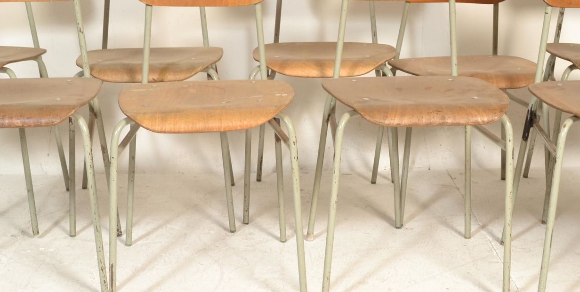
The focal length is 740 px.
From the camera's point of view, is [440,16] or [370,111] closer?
[370,111]

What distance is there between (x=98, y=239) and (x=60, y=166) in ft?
4.15

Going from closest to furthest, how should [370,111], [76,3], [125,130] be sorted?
[370,111] → [76,3] → [125,130]

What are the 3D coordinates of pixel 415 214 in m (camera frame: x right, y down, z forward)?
(0.44, 0.24, 2.59)

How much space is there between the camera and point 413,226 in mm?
2481

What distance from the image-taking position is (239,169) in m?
3.15

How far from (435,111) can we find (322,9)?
1311 mm

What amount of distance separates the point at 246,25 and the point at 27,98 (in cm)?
123

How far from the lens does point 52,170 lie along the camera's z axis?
10.1 feet

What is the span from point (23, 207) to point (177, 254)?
0.76 meters

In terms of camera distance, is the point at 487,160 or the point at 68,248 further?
the point at 487,160

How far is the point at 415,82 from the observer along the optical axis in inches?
82.7

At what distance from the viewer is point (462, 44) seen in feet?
10.1

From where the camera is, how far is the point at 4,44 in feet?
9.88

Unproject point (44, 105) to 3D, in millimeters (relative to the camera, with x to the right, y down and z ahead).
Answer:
(-618, -102, 1863)

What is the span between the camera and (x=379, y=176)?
304 centimetres

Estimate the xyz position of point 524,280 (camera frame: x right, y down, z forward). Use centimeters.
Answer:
(66, 38, 208)

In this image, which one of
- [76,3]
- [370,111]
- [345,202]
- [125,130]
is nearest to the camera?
[370,111]

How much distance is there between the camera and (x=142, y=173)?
3125mm

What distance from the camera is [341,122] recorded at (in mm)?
1837

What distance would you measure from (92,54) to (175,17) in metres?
0.52

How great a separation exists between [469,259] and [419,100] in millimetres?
602

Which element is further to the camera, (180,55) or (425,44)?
(425,44)
